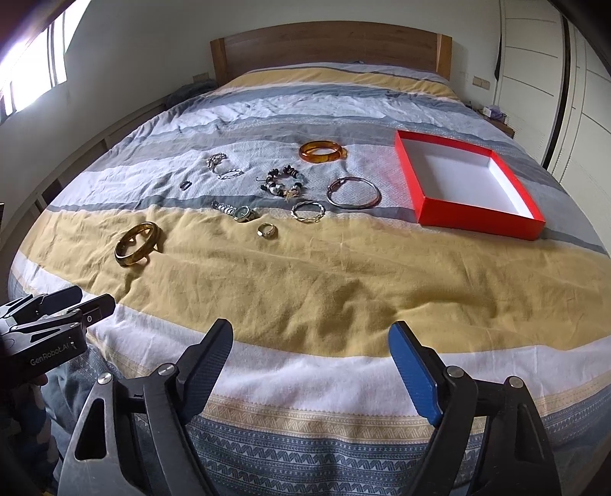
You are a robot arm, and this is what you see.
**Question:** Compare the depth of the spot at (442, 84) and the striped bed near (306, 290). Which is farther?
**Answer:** the spot at (442, 84)

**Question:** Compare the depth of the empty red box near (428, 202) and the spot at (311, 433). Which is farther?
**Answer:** the empty red box near (428, 202)

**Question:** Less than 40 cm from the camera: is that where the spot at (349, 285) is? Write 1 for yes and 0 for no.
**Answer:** 1

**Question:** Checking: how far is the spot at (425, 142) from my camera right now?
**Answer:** roughly 34.4 cm

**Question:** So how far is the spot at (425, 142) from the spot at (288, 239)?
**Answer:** roughly 31.1 cm

